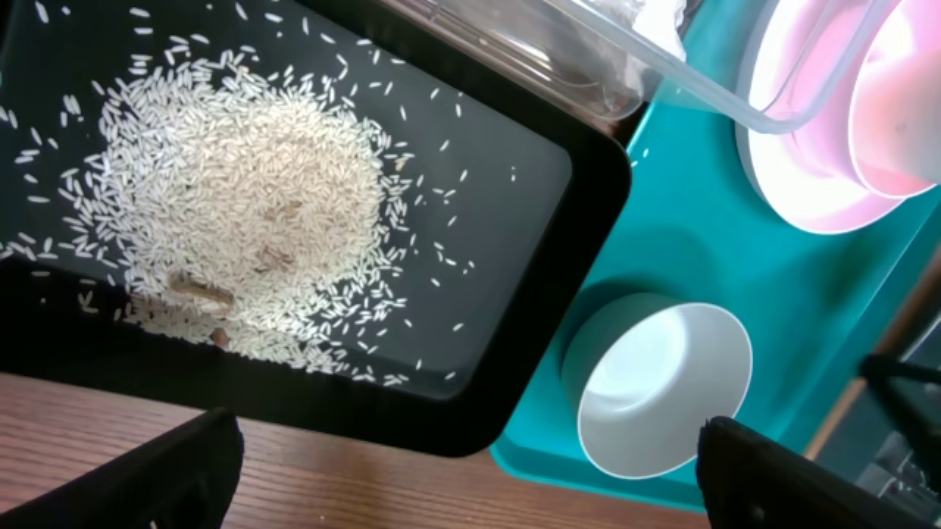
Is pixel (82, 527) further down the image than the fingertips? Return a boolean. true
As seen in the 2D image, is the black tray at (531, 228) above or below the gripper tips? above
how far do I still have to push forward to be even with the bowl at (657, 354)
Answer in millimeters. roughly 198 millimeters
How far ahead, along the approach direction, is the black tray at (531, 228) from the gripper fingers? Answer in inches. roughly 7.3 inches
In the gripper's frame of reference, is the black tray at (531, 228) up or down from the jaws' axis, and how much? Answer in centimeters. down 2.9 centimeters
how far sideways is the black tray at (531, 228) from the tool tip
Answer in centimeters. right 3.4 centimeters
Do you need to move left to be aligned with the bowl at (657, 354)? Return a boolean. false
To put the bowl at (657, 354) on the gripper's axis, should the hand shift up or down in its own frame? down
